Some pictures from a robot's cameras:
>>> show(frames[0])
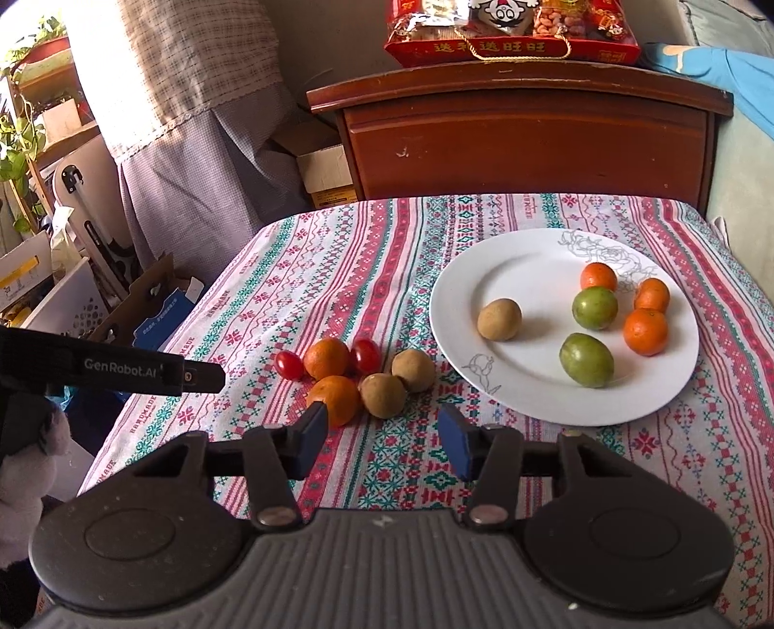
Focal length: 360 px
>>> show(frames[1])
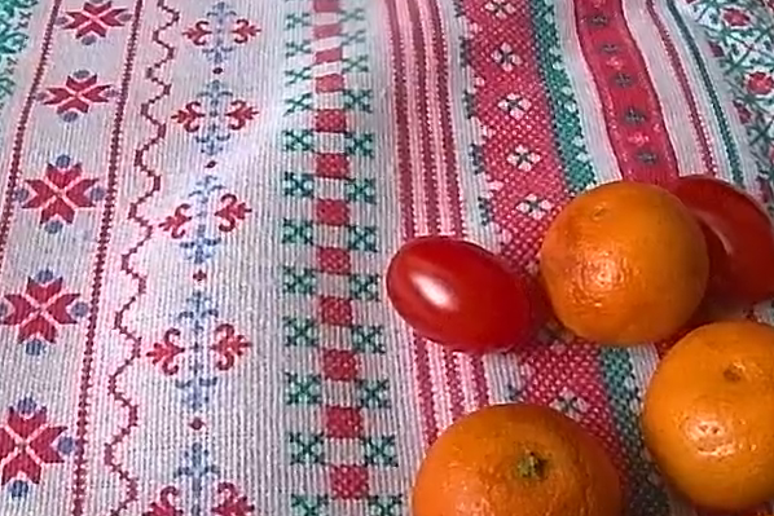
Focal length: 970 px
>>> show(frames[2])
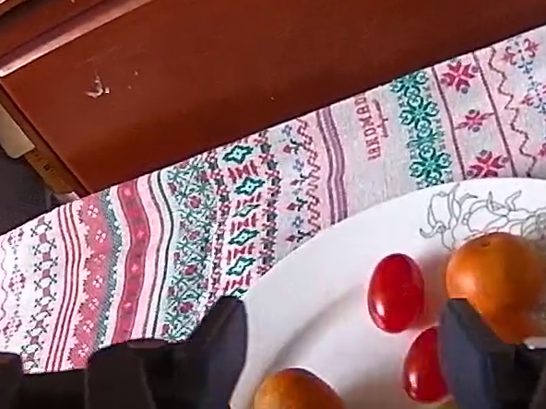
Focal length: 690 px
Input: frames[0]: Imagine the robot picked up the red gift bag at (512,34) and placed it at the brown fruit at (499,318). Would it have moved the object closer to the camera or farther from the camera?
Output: closer
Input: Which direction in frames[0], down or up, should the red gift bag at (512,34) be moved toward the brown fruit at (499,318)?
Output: down
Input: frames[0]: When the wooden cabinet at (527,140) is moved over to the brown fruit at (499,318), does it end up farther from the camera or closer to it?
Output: closer
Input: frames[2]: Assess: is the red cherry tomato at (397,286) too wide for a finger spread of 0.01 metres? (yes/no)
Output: yes
